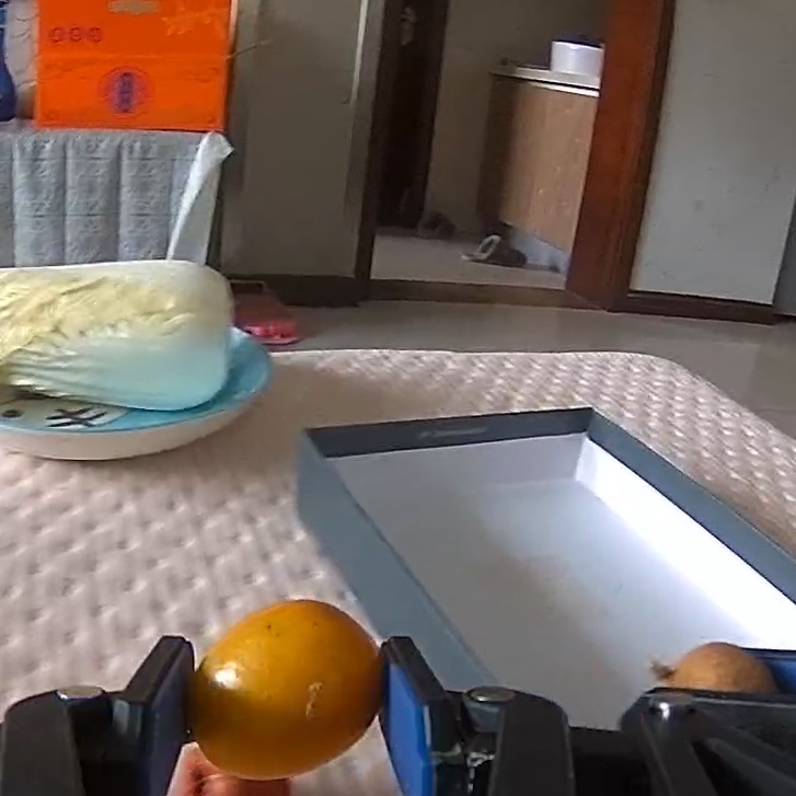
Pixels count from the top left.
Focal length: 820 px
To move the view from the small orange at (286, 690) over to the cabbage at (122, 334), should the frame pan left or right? left
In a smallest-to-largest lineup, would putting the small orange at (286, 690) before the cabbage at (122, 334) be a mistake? no
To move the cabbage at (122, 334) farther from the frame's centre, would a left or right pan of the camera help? right
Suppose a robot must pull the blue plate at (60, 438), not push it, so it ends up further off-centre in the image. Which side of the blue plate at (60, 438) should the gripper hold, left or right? left
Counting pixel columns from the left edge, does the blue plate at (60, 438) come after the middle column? no
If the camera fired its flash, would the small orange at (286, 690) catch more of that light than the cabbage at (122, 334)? yes
